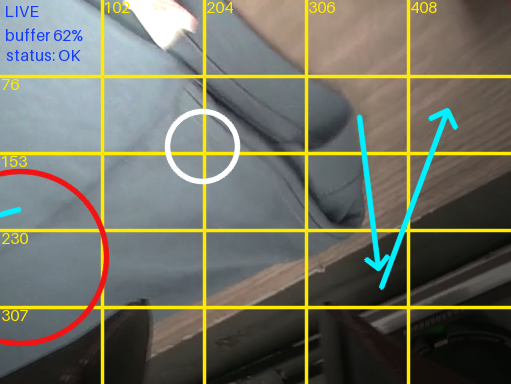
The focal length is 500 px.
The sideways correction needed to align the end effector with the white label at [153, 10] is 4 cm left.
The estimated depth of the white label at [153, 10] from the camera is 20 cm.
